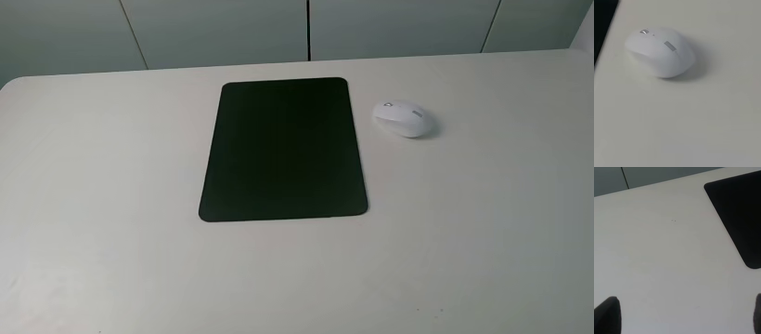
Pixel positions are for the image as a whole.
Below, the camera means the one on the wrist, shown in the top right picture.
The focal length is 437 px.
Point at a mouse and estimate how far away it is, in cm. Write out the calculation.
Location: (660, 51)
Edge pixels: (644, 68), (679, 33)
Size in pixels = √((679 − 644)² + (68 − 33)²) = 49 px
True size ≈ 6.0 cm
Depth = focal length × true size ÷ size in pixels = 437 × 6.0 ÷ 49 = 53.5 cm
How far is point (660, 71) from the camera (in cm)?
50.3
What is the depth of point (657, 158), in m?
0.44
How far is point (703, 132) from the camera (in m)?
0.46
